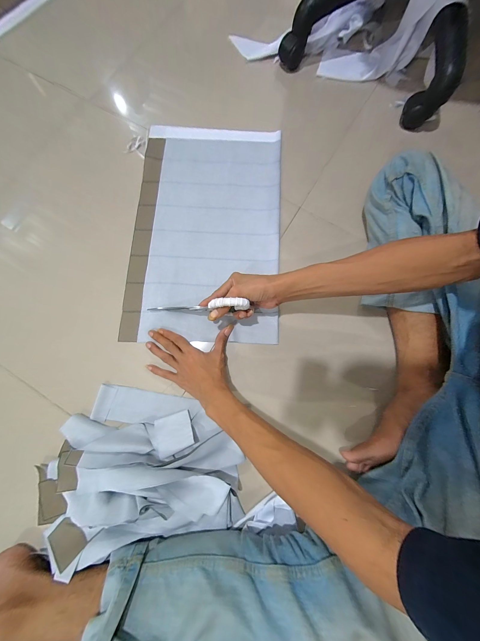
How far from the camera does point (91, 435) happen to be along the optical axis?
0.375 meters

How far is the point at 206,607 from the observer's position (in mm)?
269

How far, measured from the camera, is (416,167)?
374mm

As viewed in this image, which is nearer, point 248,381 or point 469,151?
point 248,381

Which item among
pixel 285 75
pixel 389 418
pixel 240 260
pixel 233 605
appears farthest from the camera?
pixel 285 75

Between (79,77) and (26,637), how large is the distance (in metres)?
1.513

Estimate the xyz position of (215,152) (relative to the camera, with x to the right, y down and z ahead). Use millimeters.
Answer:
(-57, -386, 515)

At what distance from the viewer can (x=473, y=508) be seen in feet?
0.891

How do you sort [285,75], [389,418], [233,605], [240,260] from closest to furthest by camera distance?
[233,605] < [389,418] < [240,260] < [285,75]

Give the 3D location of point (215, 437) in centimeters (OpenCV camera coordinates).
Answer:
(-4.3, 20.4, 38.6)

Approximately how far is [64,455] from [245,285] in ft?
1.393

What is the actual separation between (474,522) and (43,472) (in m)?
0.626

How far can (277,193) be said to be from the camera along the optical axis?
1.616 feet

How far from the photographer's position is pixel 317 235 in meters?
0.480

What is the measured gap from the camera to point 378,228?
43.0 centimetres

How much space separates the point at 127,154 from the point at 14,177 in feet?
1.679

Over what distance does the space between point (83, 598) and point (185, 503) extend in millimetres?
174

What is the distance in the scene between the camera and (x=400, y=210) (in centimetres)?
39.5

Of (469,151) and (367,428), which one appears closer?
(367,428)

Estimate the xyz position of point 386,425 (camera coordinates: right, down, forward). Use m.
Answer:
(0.238, 0.171, 0.361)

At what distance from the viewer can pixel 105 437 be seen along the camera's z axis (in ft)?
1.236

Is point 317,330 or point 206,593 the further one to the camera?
point 317,330

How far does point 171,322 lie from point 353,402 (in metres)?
0.376
